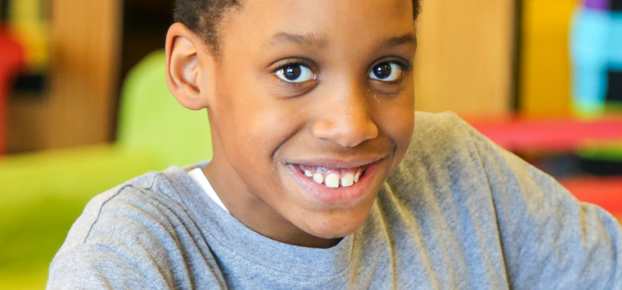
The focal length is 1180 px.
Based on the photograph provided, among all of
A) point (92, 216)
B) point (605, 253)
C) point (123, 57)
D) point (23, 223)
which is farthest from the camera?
point (123, 57)

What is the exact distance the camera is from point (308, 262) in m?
0.82

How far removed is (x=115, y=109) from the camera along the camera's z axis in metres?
3.61

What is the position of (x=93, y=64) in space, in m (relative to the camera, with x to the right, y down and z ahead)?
(-0.65, -0.24, 3.59)

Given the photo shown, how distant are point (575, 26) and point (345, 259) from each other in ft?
5.49

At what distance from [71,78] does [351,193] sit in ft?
9.61

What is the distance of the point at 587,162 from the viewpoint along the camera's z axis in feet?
8.08

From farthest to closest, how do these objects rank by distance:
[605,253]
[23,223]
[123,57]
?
[123,57] → [23,223] → [605,253]

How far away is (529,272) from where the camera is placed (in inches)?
38.6

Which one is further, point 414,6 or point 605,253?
point 605,253

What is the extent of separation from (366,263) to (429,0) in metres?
1.81

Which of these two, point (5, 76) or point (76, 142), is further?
point (76, 142)

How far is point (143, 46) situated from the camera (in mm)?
3662

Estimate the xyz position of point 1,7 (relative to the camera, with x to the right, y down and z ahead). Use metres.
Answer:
(-0.95, -0.43, 3.73)

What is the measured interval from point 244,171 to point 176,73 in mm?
101

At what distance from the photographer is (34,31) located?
368 cm

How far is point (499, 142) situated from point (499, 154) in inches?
38.3

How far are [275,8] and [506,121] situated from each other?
1311 mm

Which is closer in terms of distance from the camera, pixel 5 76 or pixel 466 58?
pixel 466 58

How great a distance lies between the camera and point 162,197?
801mm

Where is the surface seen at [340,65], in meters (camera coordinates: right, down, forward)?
(0.02, -0.05, 0.75)

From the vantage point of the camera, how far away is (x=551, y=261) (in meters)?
0.97

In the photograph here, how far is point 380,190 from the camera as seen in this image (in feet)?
3.04
